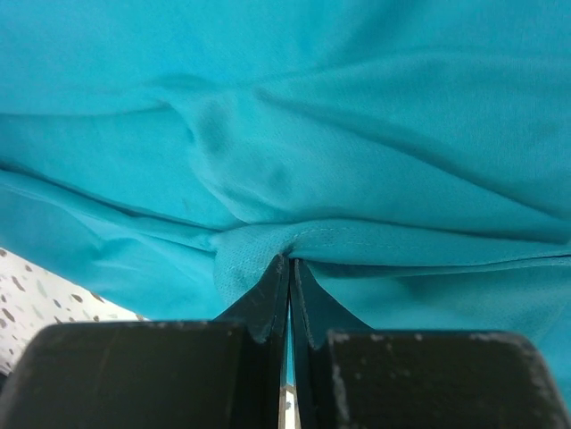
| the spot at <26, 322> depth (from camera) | 38 centimetres. |
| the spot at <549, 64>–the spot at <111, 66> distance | 19 centimetres. |
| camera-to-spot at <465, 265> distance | 13 centimetres. |
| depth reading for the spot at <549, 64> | 11 centimetres. |
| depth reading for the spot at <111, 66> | 18 centimetres. |
